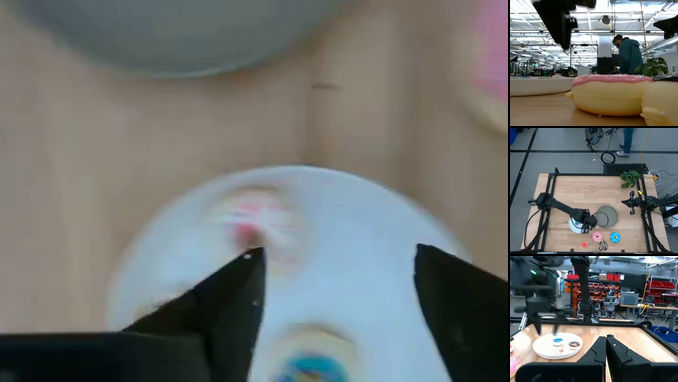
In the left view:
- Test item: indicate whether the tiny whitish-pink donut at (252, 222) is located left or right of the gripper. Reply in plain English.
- To reach the tiny whitish-pink donut at (252, 222), the hand has to go left.
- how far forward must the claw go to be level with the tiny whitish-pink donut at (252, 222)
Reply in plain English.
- The fingertips would draw even with the tiny whitish-pink donut at (252, 222) after a forward move of 0.063m.
